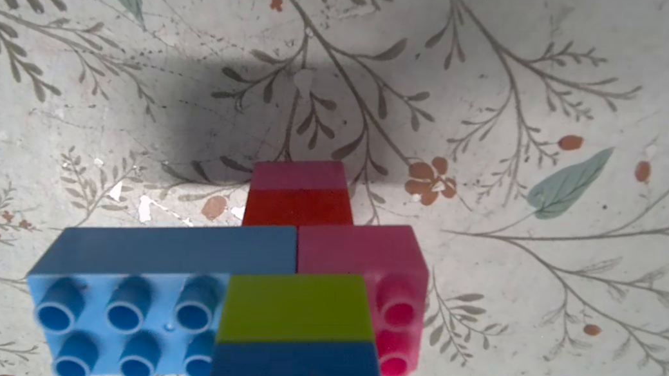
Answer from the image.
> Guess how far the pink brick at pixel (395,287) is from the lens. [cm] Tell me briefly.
Estimated at 10.2 cm.
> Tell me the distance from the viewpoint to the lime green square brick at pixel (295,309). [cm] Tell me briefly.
Around 9.1 cm.
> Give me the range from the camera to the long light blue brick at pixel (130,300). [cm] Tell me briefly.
Close to 10.0 cm.
